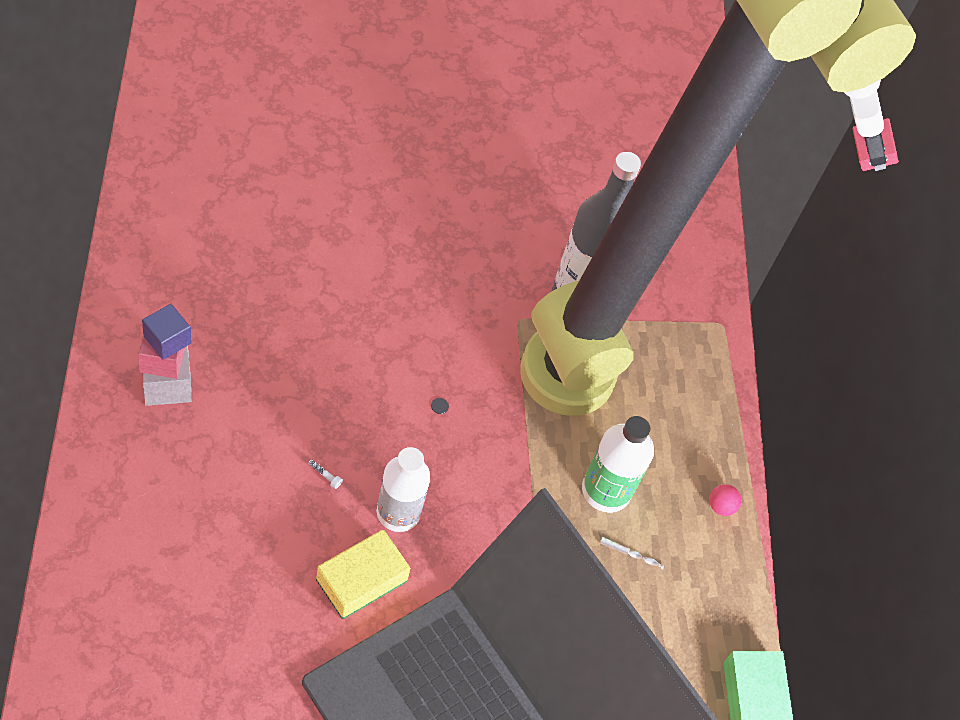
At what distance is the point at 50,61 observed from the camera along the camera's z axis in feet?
10.87

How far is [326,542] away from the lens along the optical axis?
180.4 cm

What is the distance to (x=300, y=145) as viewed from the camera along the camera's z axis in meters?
2.10

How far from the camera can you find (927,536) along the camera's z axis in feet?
7.09

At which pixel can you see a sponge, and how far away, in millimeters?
(362,574), 1746 millimeters

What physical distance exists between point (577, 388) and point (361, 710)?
1.586ft

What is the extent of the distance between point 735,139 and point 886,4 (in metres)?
0.20

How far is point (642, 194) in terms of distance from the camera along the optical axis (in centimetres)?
163.7

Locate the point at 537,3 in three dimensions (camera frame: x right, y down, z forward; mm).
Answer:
(88, -548, 2310)

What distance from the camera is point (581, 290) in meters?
1.80

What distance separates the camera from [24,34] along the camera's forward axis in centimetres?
334.1

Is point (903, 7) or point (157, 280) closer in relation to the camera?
point (157, 280)

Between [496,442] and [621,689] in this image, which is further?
[496,442]

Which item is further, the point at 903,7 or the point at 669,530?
the point at 903,7

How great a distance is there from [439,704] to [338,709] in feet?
0.38

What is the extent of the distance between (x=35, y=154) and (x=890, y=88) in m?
1.77

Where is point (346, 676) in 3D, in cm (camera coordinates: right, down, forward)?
(-15.2, 36.1, 171.1)

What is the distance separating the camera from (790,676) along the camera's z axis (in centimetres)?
268.5
